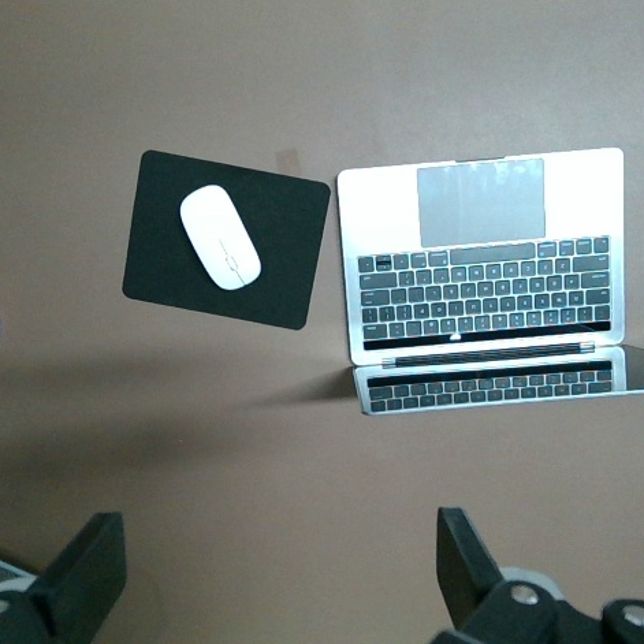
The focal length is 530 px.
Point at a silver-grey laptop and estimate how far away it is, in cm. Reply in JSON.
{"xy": [484, 264], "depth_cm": 56.9}
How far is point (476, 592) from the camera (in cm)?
11.3
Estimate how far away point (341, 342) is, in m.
0.590
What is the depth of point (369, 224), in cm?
56.5
